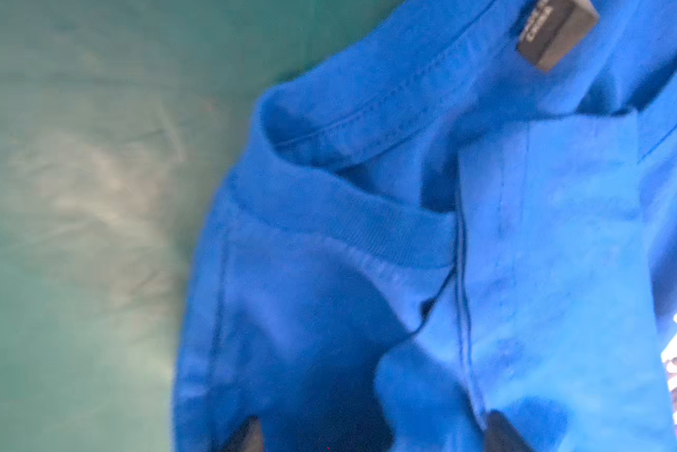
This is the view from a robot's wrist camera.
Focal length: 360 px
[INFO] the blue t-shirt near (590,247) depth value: 103 millimeters
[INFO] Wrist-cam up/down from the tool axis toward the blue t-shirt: Up
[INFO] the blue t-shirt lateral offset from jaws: 63 millimeters to the right
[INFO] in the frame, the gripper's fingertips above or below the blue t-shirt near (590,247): Below
